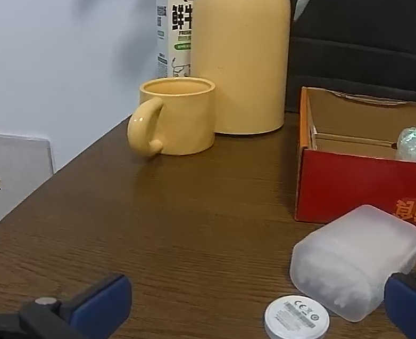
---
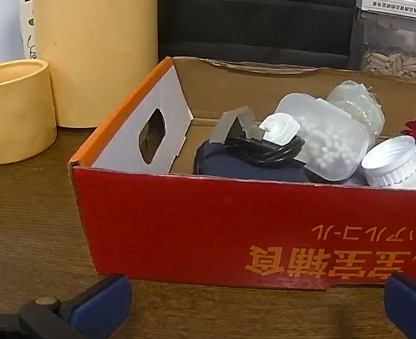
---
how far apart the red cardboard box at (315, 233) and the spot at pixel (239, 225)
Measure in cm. 3.7 centimeters
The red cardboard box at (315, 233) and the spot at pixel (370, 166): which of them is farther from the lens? the spot at pixel (370, 166)
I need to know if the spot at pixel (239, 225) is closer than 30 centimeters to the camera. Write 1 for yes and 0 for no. 1
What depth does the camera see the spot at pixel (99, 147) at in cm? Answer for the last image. 21.2 centimeters
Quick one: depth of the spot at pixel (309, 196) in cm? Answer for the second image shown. 17.3 centimeters
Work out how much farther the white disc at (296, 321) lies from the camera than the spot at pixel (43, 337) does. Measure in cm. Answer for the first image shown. 15.2 centimeters
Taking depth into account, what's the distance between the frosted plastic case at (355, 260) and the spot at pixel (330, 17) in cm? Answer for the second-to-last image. 48.7 centimeters
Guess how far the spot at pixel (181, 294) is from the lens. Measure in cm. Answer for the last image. 20.9 centimeters
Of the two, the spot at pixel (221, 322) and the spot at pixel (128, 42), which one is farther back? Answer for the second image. the spot at pixel (128, 42)
